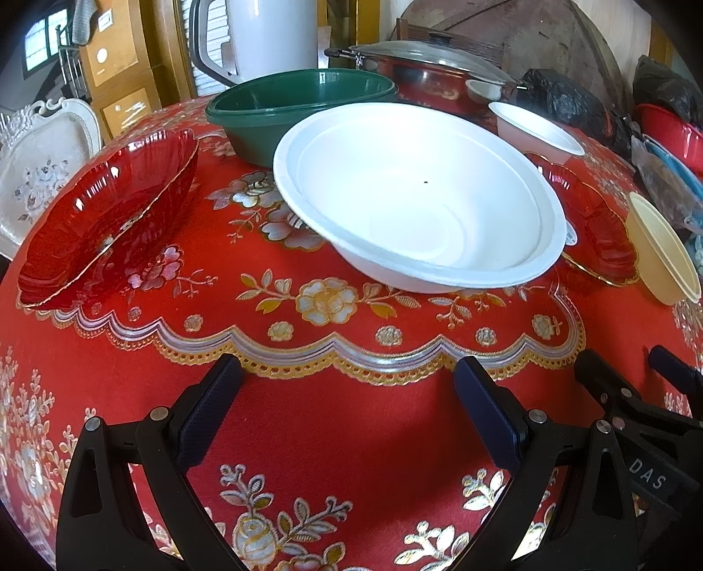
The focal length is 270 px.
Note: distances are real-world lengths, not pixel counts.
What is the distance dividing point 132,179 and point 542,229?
12.85 inches

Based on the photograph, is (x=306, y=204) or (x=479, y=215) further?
(x=479, y=215)

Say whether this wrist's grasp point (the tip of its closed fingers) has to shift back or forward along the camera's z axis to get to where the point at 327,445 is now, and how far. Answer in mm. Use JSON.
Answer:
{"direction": "back", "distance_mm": 34}

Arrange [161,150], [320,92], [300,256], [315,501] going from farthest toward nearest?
[320,92]
[161,150]
[300,256]
[315,501]

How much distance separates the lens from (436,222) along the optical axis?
15.8cm

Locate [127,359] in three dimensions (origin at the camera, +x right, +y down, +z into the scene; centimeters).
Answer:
(-12.4, 4.0, 11.1)

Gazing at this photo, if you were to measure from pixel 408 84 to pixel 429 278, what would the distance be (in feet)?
1.04

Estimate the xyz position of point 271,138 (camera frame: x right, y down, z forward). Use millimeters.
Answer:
(-54, -106, 165)

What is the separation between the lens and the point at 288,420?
0.335 ft

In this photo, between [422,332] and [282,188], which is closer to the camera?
[282,188]

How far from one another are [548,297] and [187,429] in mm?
192

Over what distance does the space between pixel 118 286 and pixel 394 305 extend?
184 mm

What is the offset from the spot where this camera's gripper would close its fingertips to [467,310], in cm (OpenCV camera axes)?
(6.2, -2.3, 0.1)

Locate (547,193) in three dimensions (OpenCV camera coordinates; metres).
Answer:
(0.109, -0.052, 0.112)

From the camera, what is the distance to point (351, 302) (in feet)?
0.44

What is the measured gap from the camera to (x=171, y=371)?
111mm

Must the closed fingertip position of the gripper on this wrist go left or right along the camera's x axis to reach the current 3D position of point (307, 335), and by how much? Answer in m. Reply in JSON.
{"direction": "left", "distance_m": 0.019}

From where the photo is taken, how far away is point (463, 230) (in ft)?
0.52

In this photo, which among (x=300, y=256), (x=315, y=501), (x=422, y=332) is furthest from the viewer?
(x=300, y=256)

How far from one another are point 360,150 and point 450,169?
0.06 m

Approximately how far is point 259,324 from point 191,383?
0.05 m

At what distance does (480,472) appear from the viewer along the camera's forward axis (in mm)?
86

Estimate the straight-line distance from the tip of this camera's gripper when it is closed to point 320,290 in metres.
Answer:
0.04

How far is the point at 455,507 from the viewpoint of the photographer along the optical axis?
7.8 centimetres

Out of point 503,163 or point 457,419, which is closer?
point 457,419

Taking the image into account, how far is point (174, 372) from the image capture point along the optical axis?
0.11 metres

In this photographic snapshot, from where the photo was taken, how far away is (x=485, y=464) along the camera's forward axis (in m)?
0.09
